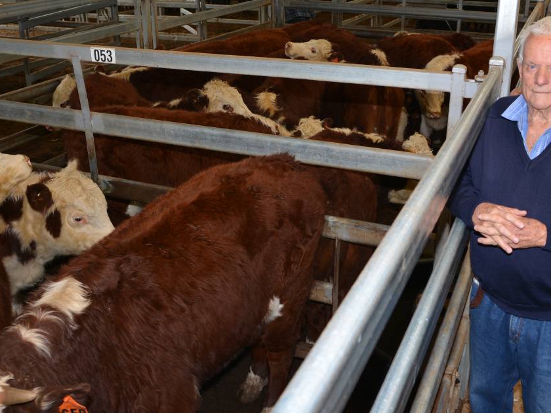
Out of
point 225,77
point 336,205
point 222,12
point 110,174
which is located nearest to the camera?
point 336,205

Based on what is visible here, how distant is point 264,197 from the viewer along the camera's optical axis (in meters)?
2.89

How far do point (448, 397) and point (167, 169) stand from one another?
2827 millimetres

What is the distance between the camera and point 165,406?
7.55ft

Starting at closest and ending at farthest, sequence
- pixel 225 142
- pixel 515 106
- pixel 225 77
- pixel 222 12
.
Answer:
1. pixel 515 106
2. pixel 225 142
3. pixel 225 77
4. pixel 222 12

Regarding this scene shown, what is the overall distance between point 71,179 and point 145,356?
68.6 inches

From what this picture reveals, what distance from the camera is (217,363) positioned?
2665mm

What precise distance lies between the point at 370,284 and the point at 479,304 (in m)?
1.57

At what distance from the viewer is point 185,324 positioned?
2428mm

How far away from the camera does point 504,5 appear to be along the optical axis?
2.31 meters

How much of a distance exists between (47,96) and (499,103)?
6.86m

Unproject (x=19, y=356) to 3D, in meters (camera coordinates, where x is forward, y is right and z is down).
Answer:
(2.01, -0.88, 0.52)

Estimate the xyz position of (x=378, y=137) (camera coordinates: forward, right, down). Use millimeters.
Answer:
(4263, 736, -497)

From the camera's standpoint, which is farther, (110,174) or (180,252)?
(110,174)

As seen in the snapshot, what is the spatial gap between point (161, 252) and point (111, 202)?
2322mm

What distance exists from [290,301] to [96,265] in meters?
1.14

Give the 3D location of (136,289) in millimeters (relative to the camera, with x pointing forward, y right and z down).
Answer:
(2333, -550, 329)

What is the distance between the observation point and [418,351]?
1296 millimetres

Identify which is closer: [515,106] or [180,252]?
[515,106]

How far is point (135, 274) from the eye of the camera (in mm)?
2362

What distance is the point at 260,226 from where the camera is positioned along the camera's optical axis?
282 centimetres

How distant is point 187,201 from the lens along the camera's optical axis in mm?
2759

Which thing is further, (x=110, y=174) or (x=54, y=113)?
(x=110, y=174)
